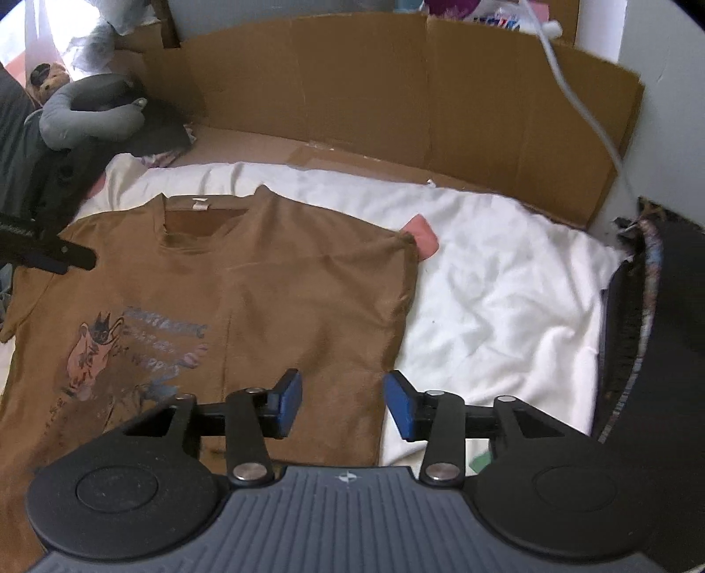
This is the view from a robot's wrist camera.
Not the pixel distance, the real one: how far is the white bedsheet near (498, 282) from the spot at pixel (350, 94) (metres)? Leave out the unit.

0.326

Not the pixel distance, the real one: how far is the brown cardboard wall near (397, 88) from the spot at pixel (426, 173) (metres)? Leave out the unit.

0.127

Not the pixel distance, the real one: how far is the spot at pixel (491, 184) from the spot at pixel (351, 136) (metres)? Leave out the unit.

0.222

Not the pixel distance, the real one: how far is the spot at pixel (200, 51) from the spot at pixel (558, 72) (metres)? Leave out the unit.

0.612

Let me know how far beyond the spot at pixel (558, 72) the brown cardboard wall near (397, 88) sits along the viewing direction. Report lengths in metres. Leave out the unit.

0.150

